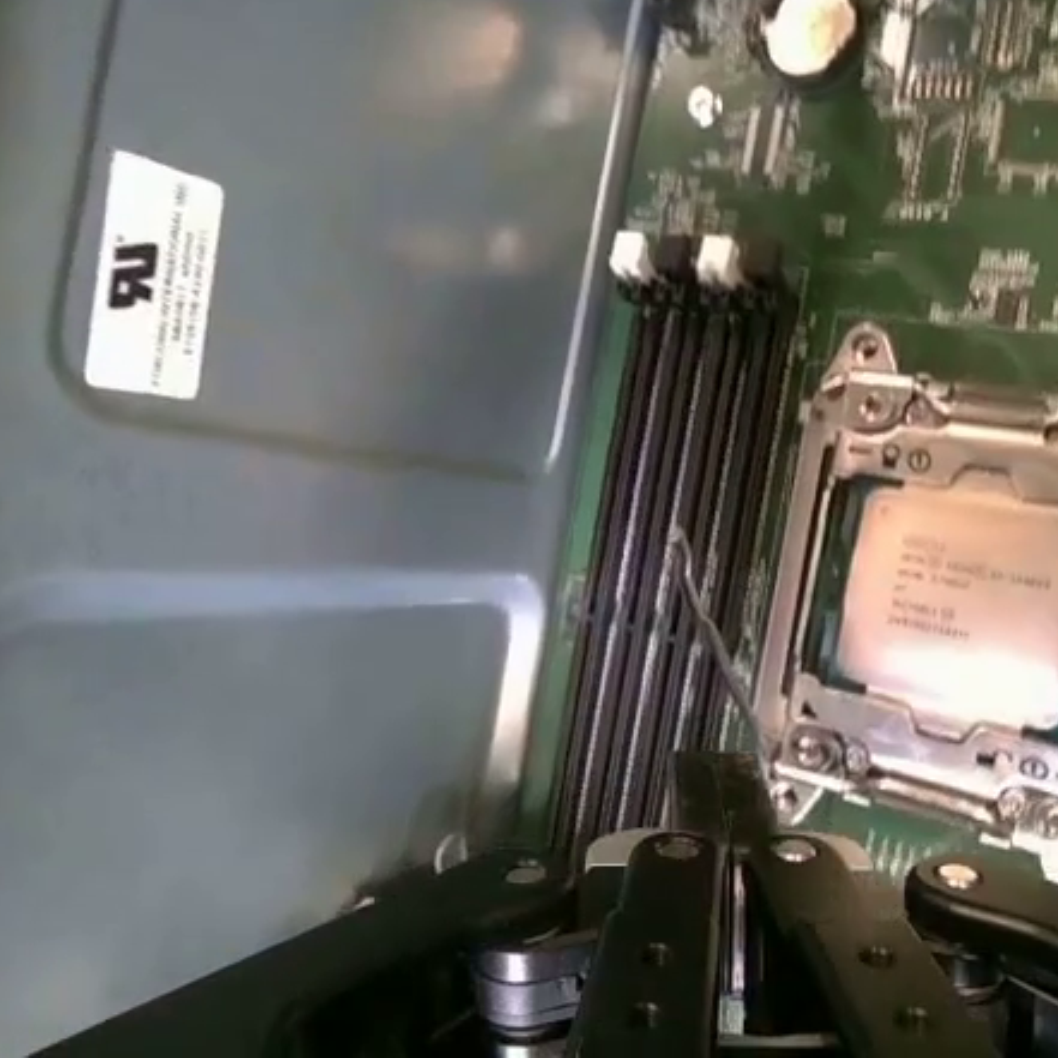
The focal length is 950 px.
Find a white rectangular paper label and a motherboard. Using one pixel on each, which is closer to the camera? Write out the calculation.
White rectangular paper label: at (149, 315), depth ≈ 12.4 cm
Motherboard: at (1004, 380), depth ≈ 18.1 cm
Depths: 12.4 < 18.1
Closer to the camera: white rectangular paper label
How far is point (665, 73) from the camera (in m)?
0.217
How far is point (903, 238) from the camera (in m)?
0.192
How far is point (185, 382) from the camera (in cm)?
13.0
